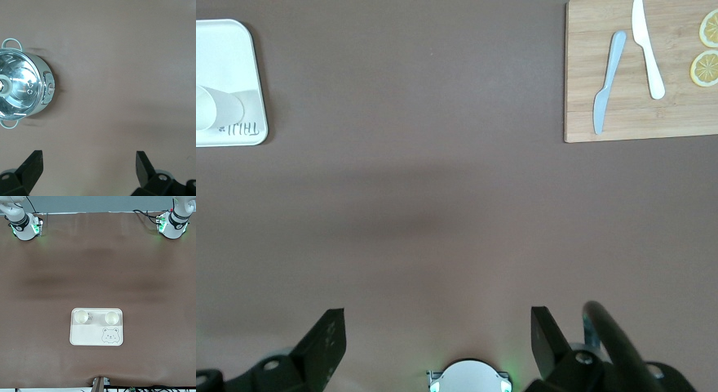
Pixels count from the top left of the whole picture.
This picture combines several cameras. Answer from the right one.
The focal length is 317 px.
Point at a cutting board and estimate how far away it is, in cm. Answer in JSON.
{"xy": [620, 107], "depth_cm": 56.6}
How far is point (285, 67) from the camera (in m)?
0.58
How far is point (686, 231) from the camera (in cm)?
62.9
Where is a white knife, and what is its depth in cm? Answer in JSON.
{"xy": [647, 48], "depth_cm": 54.4}
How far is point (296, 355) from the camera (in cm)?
11.3
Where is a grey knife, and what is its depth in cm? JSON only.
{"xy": [606, 82], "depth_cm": 55.6}
